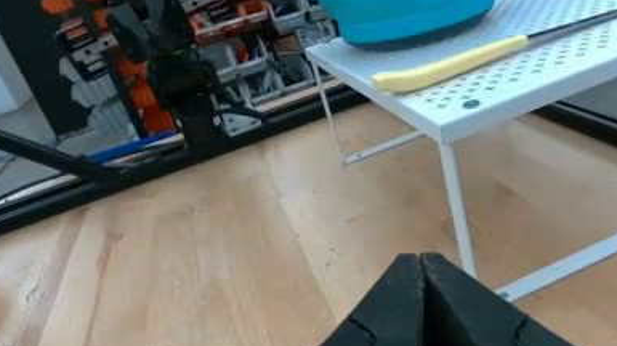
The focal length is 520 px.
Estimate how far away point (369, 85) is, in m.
0.379
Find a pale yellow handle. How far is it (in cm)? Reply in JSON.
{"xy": [398, 80], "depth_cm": 32.7}
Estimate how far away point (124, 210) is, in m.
0.653
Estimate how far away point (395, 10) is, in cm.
40.6
